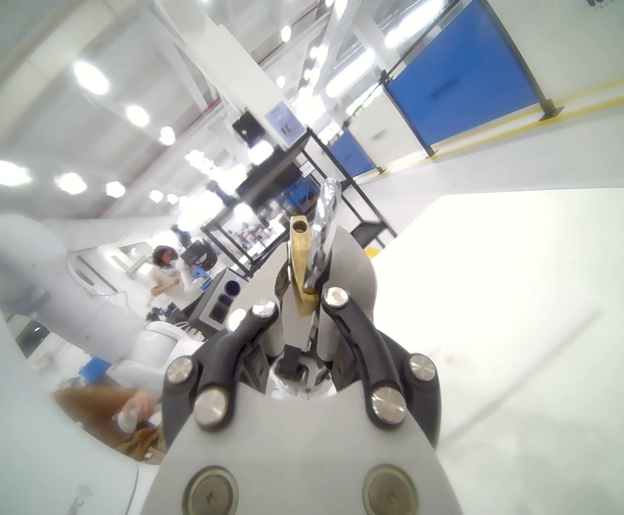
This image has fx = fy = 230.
the spot at (152, 53) depth from viewpoint (metres): 2.88
farther from camera (the spot at (65, 128) vs the spot at (537, 298)): spot at (65, 128)
depth of the spot at (509, 348) (metres): 0.26
